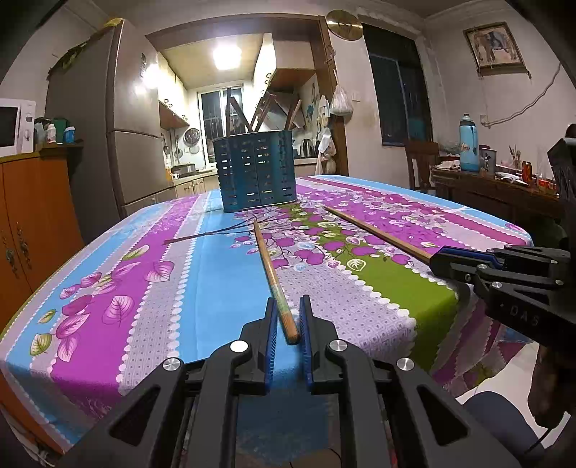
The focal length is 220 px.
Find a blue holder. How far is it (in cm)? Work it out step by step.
Position in the image: (256, 171)
Endpoints: (217, 175), (293, 164)
Span in pixels = sqrt((293 - 217)^2 + (175 - 164)^2) = 77 px
True span: about 14.3 cm
Depth = focal length * true span / span in pixels = 220 * 14.3 / 77 = 40.9 cm
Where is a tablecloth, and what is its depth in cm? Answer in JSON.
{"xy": [216, 259], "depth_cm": 21.6}
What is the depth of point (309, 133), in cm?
212.5
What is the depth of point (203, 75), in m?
2.376
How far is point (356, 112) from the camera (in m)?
1.461
